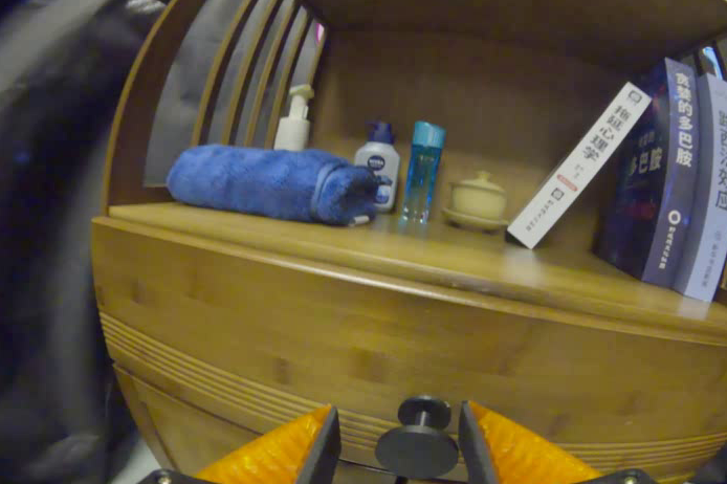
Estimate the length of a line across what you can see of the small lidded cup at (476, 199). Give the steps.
Physical size ≈ 6.7 cm
Edge pixels: (450, 194), (505, 206)
Size in the image = √((505 - 450)² + (206 - 194)²) = 56 px
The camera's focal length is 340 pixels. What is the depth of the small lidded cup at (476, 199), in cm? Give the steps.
Distance from the camera = focal length × physical size / size in the image = 340 × 6.7 / 56 = 40.7 cm
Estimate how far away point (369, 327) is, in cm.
15.9
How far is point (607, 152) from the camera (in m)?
0.275
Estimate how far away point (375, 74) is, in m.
0.442
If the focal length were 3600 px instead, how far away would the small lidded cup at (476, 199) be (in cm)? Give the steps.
Distance from the camera = focal length × physical size / size in the image = 3600 × 6.7 / 56 = 430.7 cm
